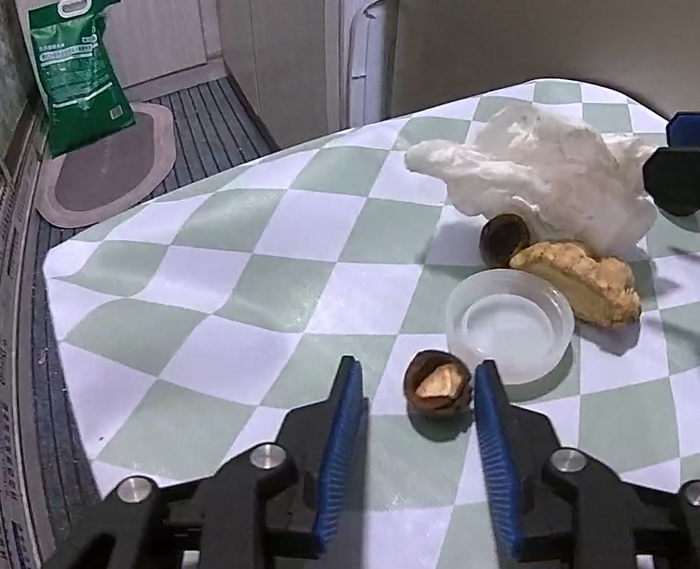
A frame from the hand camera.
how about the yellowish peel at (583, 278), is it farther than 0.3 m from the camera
no
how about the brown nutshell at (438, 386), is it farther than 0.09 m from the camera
yes
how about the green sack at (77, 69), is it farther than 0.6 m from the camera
yes
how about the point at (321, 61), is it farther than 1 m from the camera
no
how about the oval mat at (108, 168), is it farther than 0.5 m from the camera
yes
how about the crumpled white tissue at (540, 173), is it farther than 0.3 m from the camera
no
